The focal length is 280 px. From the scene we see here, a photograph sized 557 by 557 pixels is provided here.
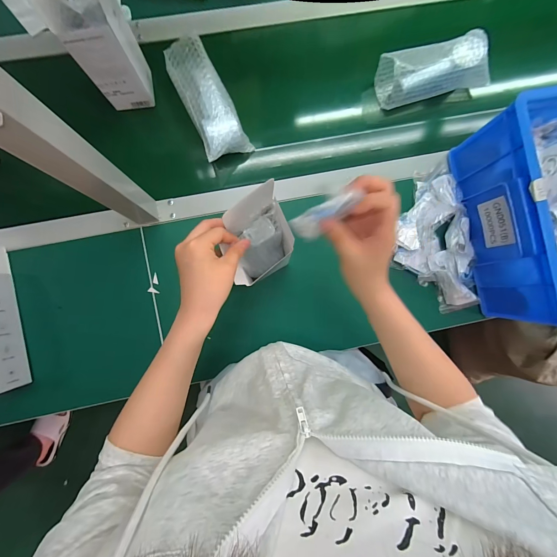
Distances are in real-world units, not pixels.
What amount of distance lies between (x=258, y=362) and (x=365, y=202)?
8.46 inches

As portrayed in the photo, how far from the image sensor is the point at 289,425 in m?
0.229

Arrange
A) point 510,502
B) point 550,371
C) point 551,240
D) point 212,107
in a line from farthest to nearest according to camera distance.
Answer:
point 550,371, point 212,107, point 551,240, point 510,502

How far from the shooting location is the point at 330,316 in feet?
1.735

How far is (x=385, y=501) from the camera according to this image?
17.1 cm

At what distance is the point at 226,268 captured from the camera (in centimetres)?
31.1

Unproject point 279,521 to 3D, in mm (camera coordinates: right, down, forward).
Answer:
(1, 143, 167)

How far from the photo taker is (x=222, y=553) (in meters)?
0.143

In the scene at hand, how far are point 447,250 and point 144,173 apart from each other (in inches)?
26.67

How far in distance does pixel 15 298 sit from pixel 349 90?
3.417ft

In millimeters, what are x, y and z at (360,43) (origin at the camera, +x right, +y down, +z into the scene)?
(247, -705, 849)

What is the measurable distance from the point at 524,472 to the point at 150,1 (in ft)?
2.742

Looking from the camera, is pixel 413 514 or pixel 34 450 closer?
pixel 413 514

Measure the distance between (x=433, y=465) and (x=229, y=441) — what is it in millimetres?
146

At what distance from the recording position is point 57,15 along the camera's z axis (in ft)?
1.209

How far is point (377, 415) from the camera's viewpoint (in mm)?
228

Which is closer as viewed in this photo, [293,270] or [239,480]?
[239,480]

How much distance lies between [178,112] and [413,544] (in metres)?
0.767

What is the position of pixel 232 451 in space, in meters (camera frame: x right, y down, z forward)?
(-0.035, 0.132, 0.216)

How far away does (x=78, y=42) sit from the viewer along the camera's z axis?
15.36 inches

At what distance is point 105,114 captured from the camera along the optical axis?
573 mm

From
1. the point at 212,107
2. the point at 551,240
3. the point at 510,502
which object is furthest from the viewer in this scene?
the point at 212,107

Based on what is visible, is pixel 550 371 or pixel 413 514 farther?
pixel 550 371
